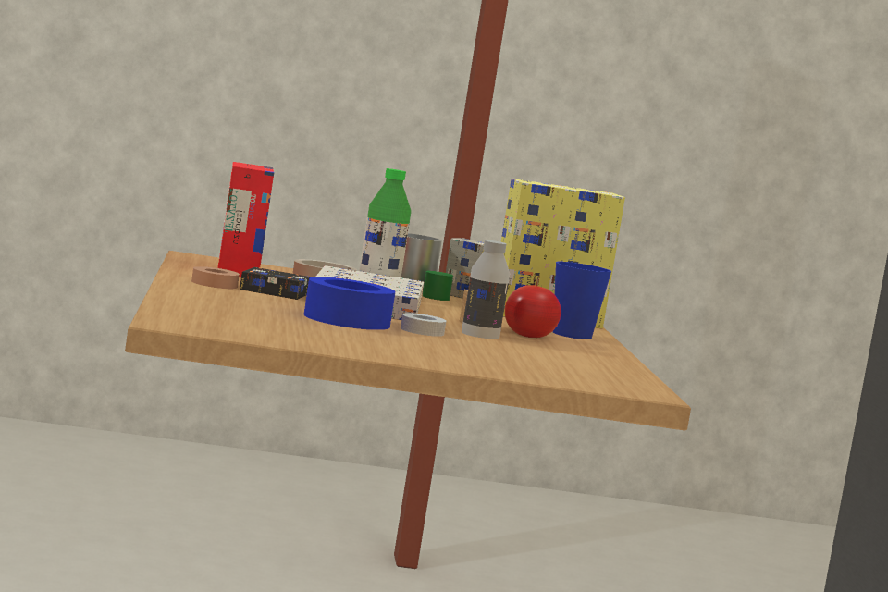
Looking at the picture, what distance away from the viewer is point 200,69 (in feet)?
17.084

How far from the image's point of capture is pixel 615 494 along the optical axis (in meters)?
5.499

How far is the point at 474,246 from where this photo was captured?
114.22 inches

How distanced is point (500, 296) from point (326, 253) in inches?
110.91

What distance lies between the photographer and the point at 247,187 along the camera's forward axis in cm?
273.6

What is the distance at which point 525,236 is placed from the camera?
2767 millimetres

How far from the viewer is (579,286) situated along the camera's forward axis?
2.651m

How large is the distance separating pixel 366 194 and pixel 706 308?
1038mm

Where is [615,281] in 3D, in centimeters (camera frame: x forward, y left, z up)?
(541.0, -49.3, 4.1)

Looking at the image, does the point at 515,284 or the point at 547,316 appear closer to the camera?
the point at 547,316

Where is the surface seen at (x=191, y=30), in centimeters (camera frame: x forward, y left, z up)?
(519.0, 69.5, 73.3)

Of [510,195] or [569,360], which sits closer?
[569,360]

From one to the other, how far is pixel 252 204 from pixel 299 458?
2690 millimetres

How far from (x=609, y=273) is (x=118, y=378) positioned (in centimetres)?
289.0

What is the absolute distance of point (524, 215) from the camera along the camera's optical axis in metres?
2.762

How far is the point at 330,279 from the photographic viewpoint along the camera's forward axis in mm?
2507

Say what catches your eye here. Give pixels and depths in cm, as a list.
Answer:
- box [245,217]: 274.2 cm
- cylinder [437,285]: 284.8 cm
